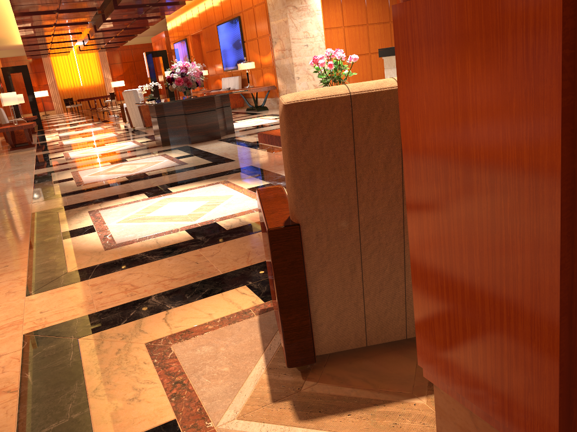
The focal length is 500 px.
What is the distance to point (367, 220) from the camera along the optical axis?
5.16 ft

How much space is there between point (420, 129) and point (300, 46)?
38.4 feet

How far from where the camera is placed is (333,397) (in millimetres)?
1599

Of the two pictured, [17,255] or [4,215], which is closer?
[17,255]

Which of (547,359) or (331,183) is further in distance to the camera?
(331,183)

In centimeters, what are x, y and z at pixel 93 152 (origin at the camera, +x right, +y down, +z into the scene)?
(-350, -79, 898)

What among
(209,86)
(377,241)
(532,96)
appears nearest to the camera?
(532,96)

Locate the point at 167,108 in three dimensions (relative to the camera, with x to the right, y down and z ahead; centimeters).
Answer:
(-202, -145, 831)

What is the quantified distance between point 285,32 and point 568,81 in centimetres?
1203

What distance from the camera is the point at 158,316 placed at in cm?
231

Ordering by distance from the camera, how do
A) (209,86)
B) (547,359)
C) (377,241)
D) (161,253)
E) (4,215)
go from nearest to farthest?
(547,359), (377,241), (161,253), (4,215), (209,86)

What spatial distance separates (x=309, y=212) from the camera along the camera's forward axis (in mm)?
1534

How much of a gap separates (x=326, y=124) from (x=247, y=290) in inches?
50.0

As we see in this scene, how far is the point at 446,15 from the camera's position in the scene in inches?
31.4

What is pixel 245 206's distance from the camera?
13.1ft

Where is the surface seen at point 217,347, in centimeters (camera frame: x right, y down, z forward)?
(-28, 60, 199)

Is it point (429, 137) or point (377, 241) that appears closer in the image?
point (429, 137)

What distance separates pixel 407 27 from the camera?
886 mm

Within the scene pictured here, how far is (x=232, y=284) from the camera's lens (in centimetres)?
255

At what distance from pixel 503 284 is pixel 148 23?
20.2 m

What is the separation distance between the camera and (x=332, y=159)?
1.48 metres

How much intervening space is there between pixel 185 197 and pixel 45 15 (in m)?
12.2

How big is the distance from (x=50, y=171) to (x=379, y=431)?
7.02 meters
